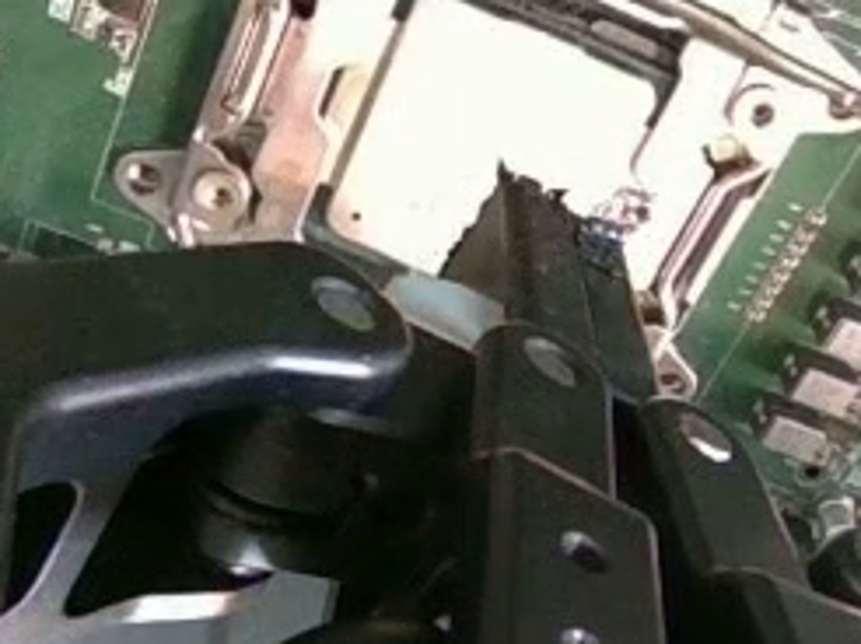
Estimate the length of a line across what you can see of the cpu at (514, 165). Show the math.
Real size ~ 3.9 cm
Edge pixels: (365, 96), (597, 204)
Size in pixels = sqrt((597 - 365)**2 + (204 - 96)**2) = 256 px
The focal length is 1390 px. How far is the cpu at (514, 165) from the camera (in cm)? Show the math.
Depth = focal length * real size / size in pixels = 1390 * 3.9 / 256 = 21.2 cm
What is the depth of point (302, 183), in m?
0.213
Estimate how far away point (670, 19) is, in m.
0.199
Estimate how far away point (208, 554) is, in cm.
11.0
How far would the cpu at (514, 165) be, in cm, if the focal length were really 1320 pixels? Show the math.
Depth = focal length * real size / size in pixels = 1320 * 3.9 / 256 = 20.1 cm
